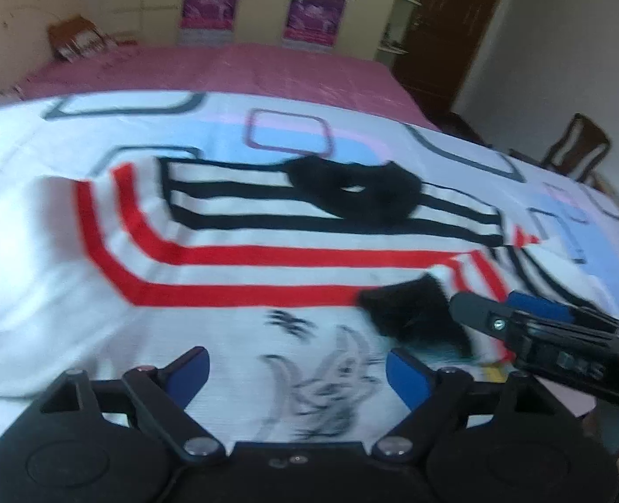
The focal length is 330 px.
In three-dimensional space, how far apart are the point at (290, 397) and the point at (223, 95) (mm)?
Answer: about 415 mm
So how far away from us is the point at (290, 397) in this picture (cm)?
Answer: about 16.2 cm
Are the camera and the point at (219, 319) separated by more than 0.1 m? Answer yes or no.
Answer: yes
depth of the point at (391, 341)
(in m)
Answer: about 0.204 m
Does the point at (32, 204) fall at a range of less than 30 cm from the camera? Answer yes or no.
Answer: yes
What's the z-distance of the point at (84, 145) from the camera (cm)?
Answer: about 27.7 cm
